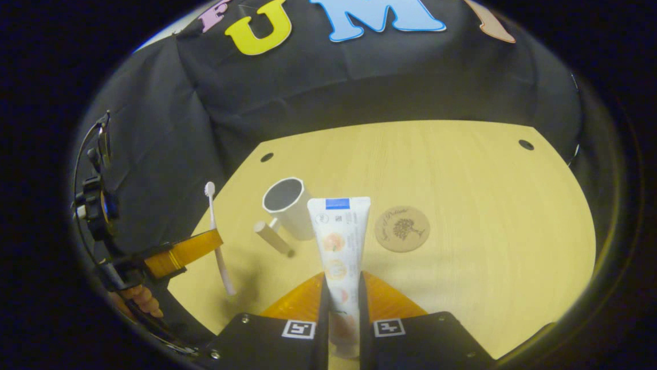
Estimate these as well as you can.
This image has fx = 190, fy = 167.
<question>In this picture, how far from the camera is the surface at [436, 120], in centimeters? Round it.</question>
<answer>50 cm</answer>
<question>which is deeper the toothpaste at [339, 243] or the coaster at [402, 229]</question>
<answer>The coaster</answer>
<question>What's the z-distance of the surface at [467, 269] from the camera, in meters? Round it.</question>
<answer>0.18 m</answer>
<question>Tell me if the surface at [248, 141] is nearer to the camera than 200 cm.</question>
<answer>Yes</answer>
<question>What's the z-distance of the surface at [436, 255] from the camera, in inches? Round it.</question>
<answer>8 in</answer>
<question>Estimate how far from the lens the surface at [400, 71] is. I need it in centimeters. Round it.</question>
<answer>42 cm</answer>
